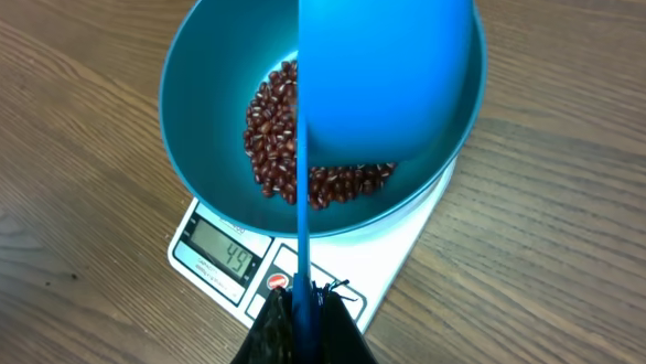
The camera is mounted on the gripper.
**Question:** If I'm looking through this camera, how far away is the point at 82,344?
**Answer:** 282 mm

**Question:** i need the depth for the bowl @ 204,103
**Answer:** 220 mm

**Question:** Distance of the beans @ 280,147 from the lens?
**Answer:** 230 mm

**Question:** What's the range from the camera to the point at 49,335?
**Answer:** 291 mm

